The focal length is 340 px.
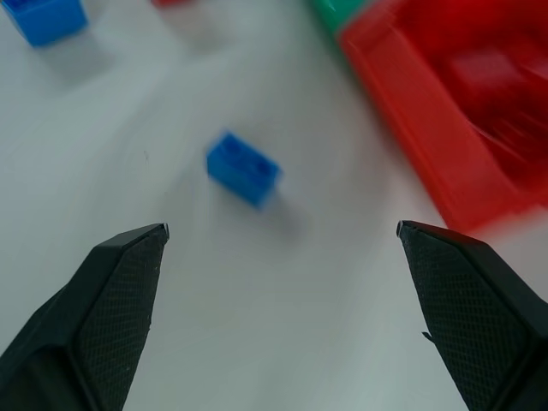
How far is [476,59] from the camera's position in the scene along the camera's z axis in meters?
0.162

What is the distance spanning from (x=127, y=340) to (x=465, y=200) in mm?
144

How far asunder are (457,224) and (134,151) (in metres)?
0.162

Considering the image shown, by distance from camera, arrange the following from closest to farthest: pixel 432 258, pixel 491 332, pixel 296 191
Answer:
pixel 491 332, pixel 432 258, pixel 296 191

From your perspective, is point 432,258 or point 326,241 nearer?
point 432,258

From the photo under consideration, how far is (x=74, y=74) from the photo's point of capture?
18.9 centimetres

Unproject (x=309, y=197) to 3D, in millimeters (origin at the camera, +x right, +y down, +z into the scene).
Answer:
(20, -4, 173)

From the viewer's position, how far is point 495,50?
16.7cm

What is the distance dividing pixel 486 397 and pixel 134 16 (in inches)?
9.87

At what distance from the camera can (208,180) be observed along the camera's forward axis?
172mm

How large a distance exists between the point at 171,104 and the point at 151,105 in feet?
0.035

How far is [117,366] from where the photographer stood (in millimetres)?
68

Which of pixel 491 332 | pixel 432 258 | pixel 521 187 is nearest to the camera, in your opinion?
pixel 491 332

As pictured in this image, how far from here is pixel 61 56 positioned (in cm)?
19.3

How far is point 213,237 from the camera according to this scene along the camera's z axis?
160 millimetres

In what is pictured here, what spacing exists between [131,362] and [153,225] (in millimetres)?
36

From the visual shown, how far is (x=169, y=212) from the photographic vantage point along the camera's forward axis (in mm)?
163

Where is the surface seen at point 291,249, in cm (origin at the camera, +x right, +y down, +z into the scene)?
(1.0, 2.1, 16.1)

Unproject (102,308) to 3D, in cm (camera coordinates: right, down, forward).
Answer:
(-3.1, 1.9, 6.3)

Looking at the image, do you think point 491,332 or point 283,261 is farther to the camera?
point 283,261

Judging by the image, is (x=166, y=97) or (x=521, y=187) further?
(x=166, y=97)

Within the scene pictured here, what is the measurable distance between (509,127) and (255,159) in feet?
0.401

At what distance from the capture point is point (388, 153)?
0.186 meters
